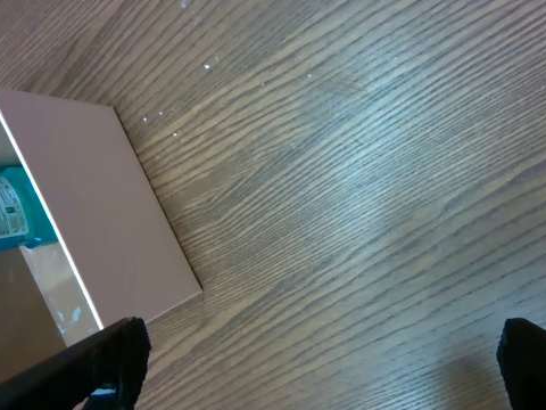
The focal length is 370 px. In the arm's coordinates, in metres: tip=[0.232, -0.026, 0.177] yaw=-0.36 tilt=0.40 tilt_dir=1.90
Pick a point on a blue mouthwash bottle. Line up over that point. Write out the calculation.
Blue mouthwash bottle: at (5, 222)
Going straight down, the gripper lands at: (385, 221)
Offset right in the picture ≈ -0.307 m
Offset up in the picture ≈ -0.008 m
Picture right, in the arm's axes = (cos(yaw), sin(yaw)) = (cos(-0.36), sin(-0.36)) = (0.936, -0.352)
Picture up, in the arm's axes = (-sin(yaw), cos(yaw)) = (0.352, 0.936)
Move = offset right * picture right + offset up * picture up = -0.307 * (0.936, -0.352) + (-0.008) * (0.352, 0.936) = (-0.290, 0.101) m
Goal = tip + move = (0.232, -0.026) + (-0.290, 0.101) = (-0.058, 0.075) m
Length of the move = sqrt((-0.290)^2 + 0.101^2) = 0.307 m
Already lined up (within 0.02 m)? 0.307 >= 0.02, so no
